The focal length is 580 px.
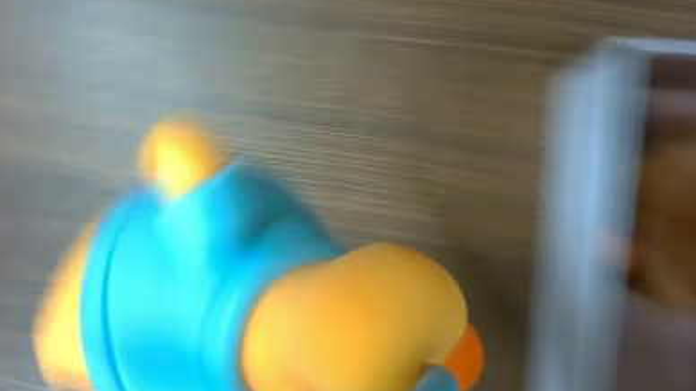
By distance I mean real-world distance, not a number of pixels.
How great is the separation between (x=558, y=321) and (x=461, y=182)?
0.089m

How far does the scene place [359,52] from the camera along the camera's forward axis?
31.6cm

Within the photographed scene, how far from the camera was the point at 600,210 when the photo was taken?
0.219 metres

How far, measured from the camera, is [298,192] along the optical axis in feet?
1.054

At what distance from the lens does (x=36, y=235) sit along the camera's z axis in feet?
1.111

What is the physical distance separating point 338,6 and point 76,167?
17.1 cm

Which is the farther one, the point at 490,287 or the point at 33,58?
the point at 33,58

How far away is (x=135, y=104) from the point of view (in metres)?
0.330

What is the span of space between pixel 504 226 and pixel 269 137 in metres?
0.137

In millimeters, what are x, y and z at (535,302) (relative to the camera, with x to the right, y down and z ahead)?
(102, 58, 310)

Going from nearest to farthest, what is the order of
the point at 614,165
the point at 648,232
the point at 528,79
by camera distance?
the point at 614,165
the point at 648,232
the point at 528,79

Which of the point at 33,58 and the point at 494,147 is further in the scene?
the point at 33,58

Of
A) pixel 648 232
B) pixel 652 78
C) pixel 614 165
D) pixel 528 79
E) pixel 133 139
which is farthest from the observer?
pixel 133 139

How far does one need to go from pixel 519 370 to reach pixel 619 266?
9.0cm

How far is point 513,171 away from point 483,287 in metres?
0.065

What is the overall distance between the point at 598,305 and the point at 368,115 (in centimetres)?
15.5

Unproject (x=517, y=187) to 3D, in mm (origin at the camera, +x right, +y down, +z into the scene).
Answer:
(92, -4, 309)

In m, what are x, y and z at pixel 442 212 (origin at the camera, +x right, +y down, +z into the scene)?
(0.051, 0.009, 0.314)

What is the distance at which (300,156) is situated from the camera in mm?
321

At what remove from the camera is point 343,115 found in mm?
318

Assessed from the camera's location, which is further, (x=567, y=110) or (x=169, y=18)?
(x=169, y=18)

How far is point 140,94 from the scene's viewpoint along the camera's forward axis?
0.329 metres

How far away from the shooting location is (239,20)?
1.057 feet
